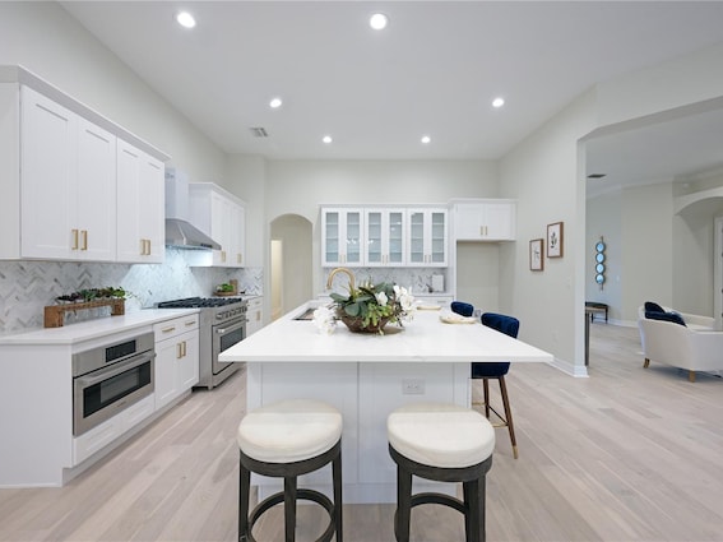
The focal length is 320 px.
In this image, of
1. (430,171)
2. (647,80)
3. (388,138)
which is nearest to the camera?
(647,80)

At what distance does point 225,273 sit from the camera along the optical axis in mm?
5530

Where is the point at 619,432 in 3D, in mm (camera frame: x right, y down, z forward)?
(2075, 1299, 2474)

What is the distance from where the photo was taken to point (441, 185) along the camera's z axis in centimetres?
579

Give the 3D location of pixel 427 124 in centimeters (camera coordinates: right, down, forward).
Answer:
(93, -203, 440)

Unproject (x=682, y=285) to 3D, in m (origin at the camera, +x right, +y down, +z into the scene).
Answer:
(6.94, 0.30, 6.57)

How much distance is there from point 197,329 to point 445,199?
4.44 meters

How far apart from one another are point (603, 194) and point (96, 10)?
31.6 ft

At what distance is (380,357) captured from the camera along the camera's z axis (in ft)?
4.67

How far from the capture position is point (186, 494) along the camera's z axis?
193 cm

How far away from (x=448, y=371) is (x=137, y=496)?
1.93 metres

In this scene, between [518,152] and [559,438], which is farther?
[518,152]

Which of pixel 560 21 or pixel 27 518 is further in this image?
pixel 560 21

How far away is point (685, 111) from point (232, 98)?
482 cm

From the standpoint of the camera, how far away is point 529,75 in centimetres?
328

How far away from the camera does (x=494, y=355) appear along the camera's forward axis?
1405 millimetres

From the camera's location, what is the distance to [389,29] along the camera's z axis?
268 centimetres

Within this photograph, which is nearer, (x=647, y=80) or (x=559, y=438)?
(x=559, y=438)

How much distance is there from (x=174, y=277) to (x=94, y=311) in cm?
128

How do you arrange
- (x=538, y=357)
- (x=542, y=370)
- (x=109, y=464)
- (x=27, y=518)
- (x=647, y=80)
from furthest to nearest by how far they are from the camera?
(x=542, y=370)
(x=647, y=80)
(x=109, y=464)
(x=27, y=518)
(x=538, y=357)

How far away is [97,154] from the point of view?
8.16 feet

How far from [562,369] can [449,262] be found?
7.41 ft

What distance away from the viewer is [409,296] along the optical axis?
1.83 metres
